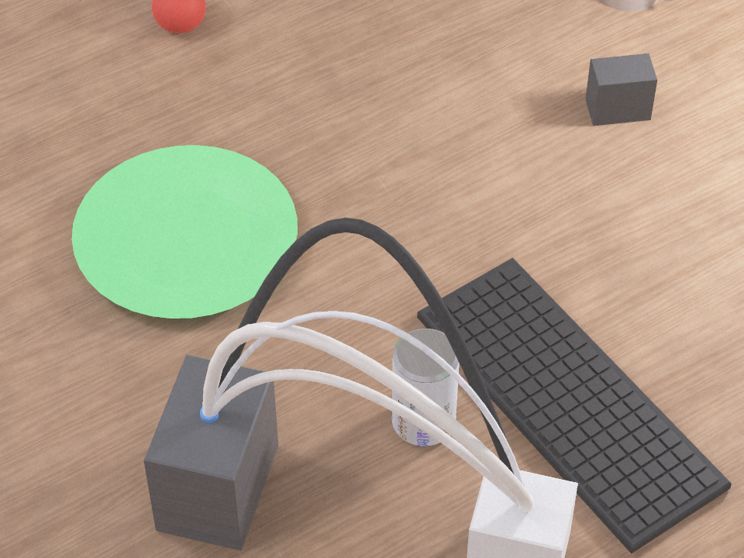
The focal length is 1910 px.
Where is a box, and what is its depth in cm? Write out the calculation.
Position in the image: (621, 89)
Edge pixels: (586, 93), (655, 86)
Span in the image = sqrt((655 - 586)^2 + (93 - 86)^2) = 69 px
Real span: about 8.3 cm
Depth = focal length * real span / span in the image = 1910 * 8.3 / 69 = 229.8 cm
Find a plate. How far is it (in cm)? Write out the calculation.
Position in the image: (183, 231)
Edge pixels: (72, 231), (297, 231)
Span in the image = 297 - 72 = 225 px
Real span: about 24.9 cm
Depth = focal length * real span / span in the image = 1910 * 24.9 / 225 = 211.4 cm
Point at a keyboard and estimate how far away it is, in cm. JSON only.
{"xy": [580, 407], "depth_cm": 197.6}
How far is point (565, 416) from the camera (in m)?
1.969
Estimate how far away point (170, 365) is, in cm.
203.0
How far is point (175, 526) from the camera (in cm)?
188.5
